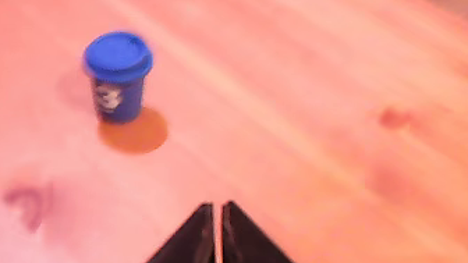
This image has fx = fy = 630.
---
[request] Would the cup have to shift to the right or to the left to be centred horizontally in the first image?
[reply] Right
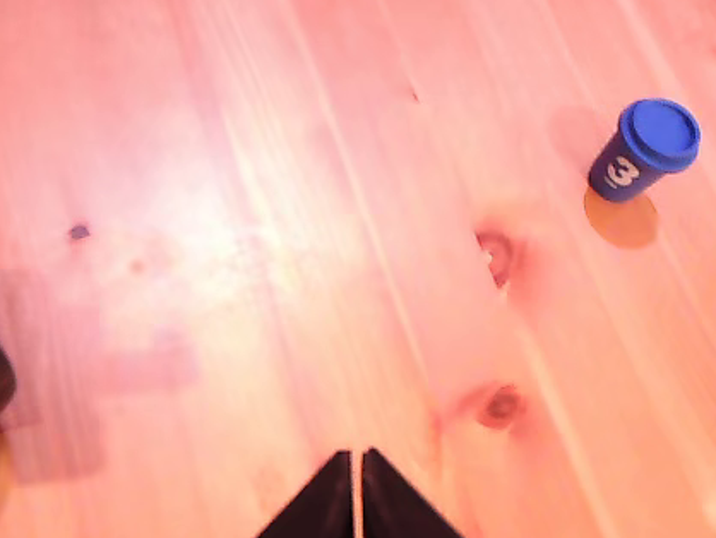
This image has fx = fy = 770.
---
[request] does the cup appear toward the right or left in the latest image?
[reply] Right
